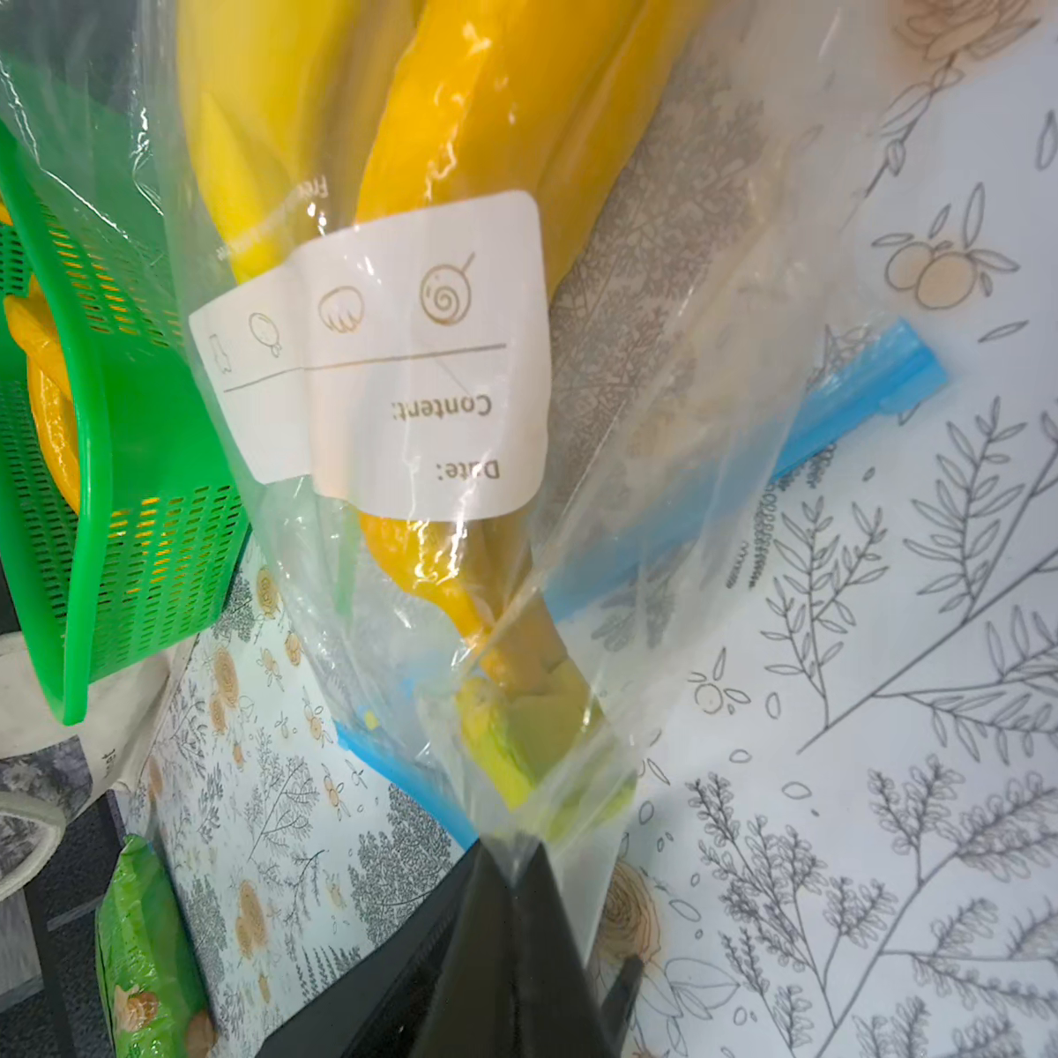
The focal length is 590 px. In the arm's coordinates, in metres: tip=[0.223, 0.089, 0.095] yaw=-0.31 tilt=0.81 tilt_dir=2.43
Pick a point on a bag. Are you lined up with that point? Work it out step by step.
Bag: at (655, 438)
Going straight down, the gripper lands at: (742, 691)
Error right in the image ≈ -0.027 m
Error up in the image ≈ 0.062 m
Image right, in the arm's axes = (cos(yaw), sin(yaw)) = (cos(-0.31), sin(-0.31)) = (0.952, -0.305)
Image up, in the arm's axes = (-sin(yaw), cos(yaw)) = (0.305, 0.952)
Move = error right · image right + error up · image up = -0.027 · (0.952, -0.305) + 0.062 · (0.305, 0.952) = (-0.007, 0.067) m
Target = tip + move = (0.223, 0.089) + (-0.007, 0.067) = (0.216, 0.156) m
Distance to move = √((-0.007)² + 0.067²) = 0.067 m
Lined up (within 0.02 m)? 0.067 ≥ 0.02, so no
